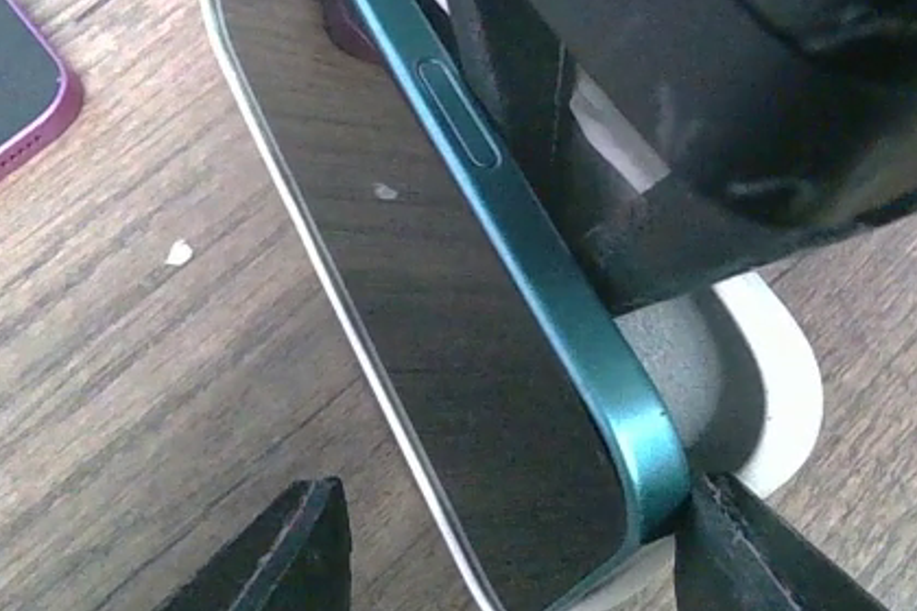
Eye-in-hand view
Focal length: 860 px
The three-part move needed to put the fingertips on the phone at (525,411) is 2mm to the right, 9mm up and 9mm forward.
